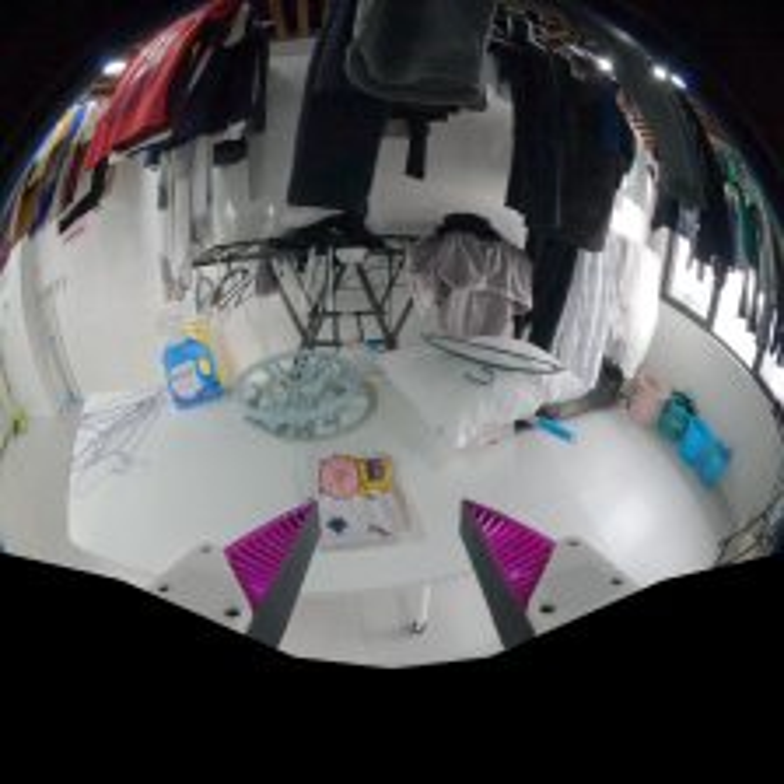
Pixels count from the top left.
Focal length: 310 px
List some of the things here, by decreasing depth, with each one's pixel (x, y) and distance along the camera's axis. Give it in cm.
pink bucket: [652, 393]; 189.0 cm
black pants: [554, 260]; 124.1 cm
gray shirt: [477, 285]; 119.6 cm
black metal drying rack: [236, 281]; 116.5 cm
wire clothes hanger: [540, 365]; 72.2 cm
blue detergent bottle: [190, 369]; 67.7 cm

